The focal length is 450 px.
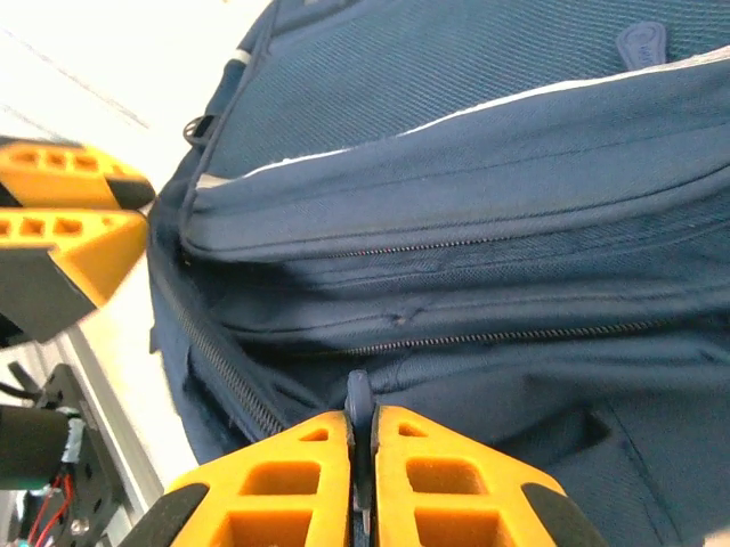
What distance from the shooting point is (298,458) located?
0.071 metres

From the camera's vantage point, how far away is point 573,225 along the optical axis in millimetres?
125

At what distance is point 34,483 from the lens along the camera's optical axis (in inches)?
13.47

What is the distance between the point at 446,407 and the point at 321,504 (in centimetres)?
9.0

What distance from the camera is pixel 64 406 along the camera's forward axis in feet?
1.335

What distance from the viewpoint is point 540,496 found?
2.39 inches

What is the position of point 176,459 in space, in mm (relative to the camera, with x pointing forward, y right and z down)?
(313, -135, 133)

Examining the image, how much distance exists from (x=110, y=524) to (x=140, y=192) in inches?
10.89

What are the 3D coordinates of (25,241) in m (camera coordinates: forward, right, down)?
(0.167, -0.129, -0.012)

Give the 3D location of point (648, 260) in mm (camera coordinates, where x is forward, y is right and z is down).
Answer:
(124, 79, -3)

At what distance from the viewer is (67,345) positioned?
1.558 feet

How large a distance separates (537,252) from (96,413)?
0.412m

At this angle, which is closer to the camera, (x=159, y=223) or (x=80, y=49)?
(x=159, y=223)

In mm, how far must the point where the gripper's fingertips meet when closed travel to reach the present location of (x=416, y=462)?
24

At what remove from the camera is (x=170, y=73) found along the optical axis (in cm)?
62.3

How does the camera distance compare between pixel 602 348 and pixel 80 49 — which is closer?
pixel 602 348

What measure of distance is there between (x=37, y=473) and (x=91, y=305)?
0.883 feet

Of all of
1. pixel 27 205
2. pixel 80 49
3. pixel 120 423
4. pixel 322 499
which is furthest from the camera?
pixel 80 49

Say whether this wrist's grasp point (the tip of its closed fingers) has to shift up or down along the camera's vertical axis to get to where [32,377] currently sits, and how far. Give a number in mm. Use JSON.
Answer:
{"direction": "down", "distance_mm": 82}

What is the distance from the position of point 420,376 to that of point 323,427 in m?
0.074

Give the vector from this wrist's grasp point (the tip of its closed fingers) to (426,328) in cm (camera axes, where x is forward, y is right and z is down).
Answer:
(5.6, 1.9, -1.7)

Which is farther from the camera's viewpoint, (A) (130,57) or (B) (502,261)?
(A) (130,57)

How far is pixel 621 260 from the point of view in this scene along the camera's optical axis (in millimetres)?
126

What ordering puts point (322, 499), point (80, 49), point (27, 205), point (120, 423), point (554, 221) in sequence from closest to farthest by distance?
point (322, 499)
point (554, 221)
point (27, 205)
point (120, 423)
point (80, 49)

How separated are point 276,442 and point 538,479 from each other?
4.2 cm

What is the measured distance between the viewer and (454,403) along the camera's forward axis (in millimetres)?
142

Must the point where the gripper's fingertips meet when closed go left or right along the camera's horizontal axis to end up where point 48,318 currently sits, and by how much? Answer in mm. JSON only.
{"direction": "left", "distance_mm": 119}
